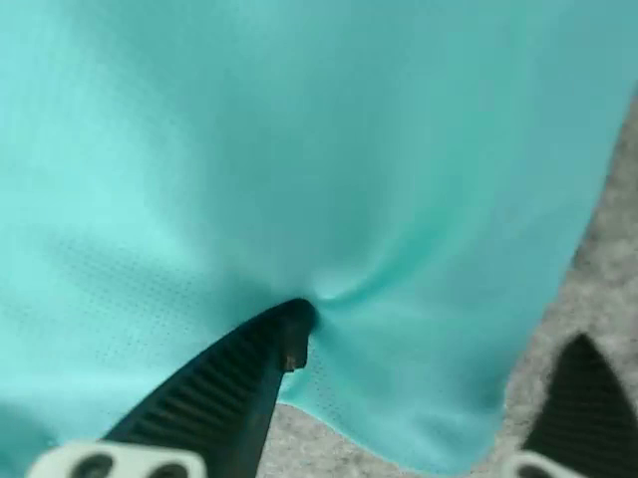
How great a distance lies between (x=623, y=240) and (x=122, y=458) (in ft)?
0.396

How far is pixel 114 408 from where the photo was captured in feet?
0.453

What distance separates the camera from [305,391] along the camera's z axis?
0.137m

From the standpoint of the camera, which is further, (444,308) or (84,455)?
(444,308)

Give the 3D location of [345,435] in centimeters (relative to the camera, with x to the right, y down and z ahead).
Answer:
(0.5, 6.4, 14.6)

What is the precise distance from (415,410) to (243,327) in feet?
0.208

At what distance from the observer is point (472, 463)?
154 millimetres

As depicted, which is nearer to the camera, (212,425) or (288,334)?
(212,425)

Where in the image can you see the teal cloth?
[249, 150]

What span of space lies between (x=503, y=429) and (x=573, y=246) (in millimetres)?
71

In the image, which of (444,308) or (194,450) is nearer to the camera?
(194,450)

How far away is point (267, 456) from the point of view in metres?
0.161

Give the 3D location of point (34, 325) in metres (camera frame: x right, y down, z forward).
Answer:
(-0.080, 0.023, 0.123)

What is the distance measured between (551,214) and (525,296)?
2.5cm

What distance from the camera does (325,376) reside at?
0.439ft

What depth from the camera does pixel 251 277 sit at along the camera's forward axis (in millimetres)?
118

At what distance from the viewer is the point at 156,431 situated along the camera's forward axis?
8.2 cm

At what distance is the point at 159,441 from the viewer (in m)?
0.080
